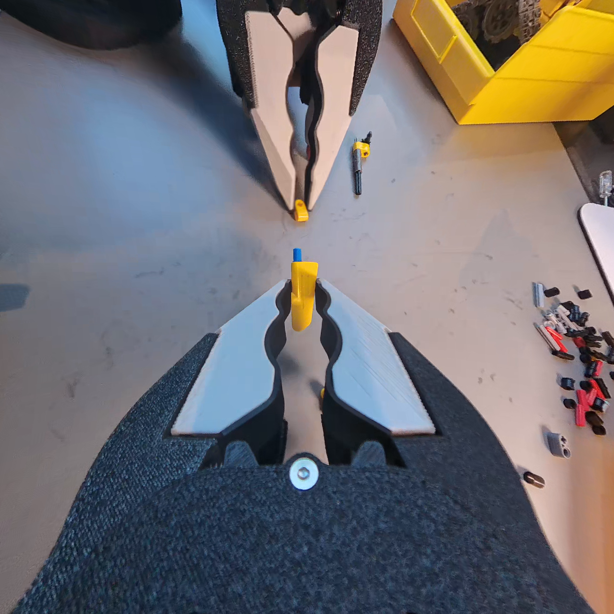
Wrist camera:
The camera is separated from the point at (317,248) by 19.4 centimeters.
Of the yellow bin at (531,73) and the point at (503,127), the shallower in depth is the yellow bin at (531,73).
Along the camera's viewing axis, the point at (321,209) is 20.7 centimeters out.
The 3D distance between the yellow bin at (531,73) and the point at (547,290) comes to 20.6 centimeters.
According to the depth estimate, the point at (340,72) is 15.6 centimeters from the camera.
